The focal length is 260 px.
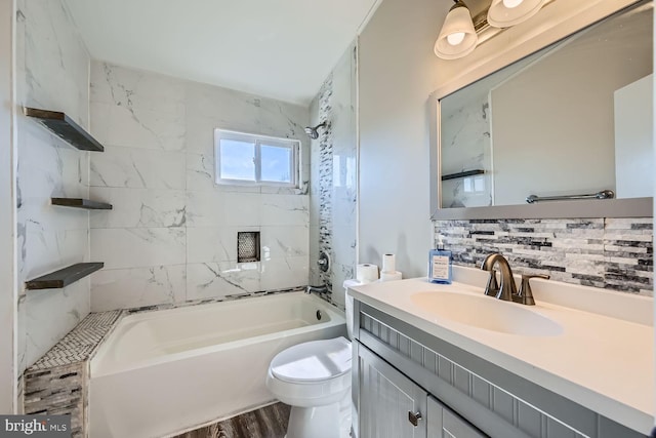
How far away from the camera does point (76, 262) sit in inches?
71.0

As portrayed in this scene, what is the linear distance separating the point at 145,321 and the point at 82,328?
37cm

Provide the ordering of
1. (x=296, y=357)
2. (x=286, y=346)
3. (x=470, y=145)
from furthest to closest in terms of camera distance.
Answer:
(x=286, y=346), (x=296, y=357), (x=470, y=145)

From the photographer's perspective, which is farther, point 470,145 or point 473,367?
point 470,145

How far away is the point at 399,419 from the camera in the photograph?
81 centimetres

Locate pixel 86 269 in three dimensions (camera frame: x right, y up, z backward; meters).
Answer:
(-1.51, -0.31, -1.64)

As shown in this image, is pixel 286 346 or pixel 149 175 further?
pixel 149 175

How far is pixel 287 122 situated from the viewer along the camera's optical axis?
9.02ft

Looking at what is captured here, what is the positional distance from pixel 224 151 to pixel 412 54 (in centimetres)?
181

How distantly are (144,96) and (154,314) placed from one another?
1808 mm

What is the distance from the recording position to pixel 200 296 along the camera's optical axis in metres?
2.37

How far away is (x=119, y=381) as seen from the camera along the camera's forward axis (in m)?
1.39

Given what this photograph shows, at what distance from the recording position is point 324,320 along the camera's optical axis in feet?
7.25

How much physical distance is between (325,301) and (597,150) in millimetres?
2075

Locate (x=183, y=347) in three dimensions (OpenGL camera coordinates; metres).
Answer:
(-1.19, -1.06, -2.16)

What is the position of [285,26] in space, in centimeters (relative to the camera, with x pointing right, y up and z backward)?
(-29, 132, -179)

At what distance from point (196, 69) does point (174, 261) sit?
64.9 inches

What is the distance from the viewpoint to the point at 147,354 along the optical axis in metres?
2.01

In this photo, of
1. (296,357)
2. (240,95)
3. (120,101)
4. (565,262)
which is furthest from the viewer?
(240,95)

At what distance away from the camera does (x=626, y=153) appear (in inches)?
28.4

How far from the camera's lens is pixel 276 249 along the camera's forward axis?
8.79 feet

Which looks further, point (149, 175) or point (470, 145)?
point (149, 175)

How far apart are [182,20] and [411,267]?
2.13 meters
